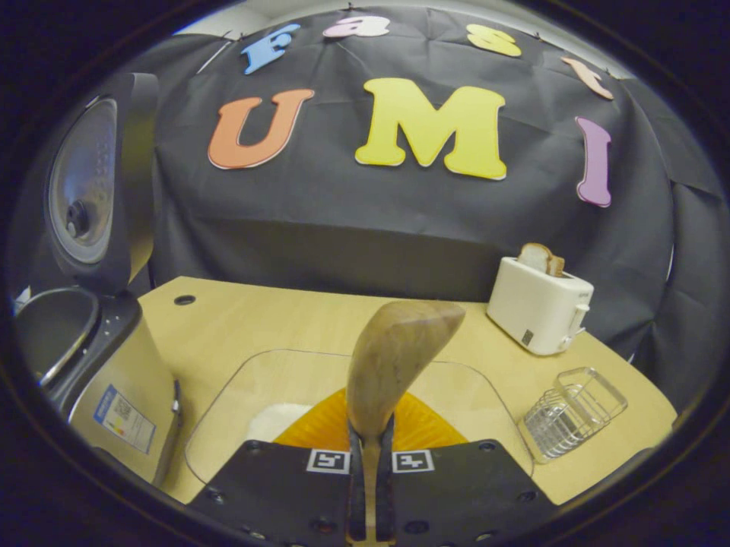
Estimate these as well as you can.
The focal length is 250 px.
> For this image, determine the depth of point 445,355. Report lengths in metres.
0.385
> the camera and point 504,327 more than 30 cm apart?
yes
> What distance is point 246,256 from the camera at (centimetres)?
66.8
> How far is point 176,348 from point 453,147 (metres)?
0.723
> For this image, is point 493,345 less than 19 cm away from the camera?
no
